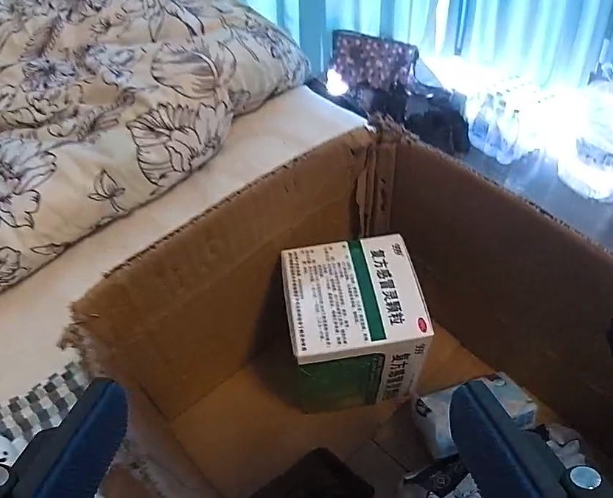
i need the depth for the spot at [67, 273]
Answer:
Approx. 40.3 cm
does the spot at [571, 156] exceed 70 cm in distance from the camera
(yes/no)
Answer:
Yes
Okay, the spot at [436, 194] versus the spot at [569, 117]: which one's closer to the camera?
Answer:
The spot at [436, 194]
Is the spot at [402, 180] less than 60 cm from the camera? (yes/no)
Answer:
Yes
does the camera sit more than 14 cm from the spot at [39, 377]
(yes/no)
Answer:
Yes
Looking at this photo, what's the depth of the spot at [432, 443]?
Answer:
Approx. 25.5 cm
